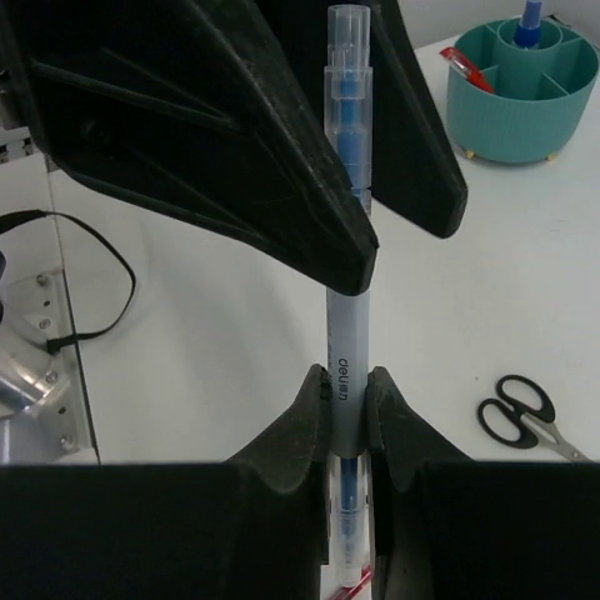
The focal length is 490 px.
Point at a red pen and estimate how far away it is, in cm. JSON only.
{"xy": [465, 68], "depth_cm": 47.6}
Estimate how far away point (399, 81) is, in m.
0.106
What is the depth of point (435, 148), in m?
0.109
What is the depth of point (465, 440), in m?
0.383
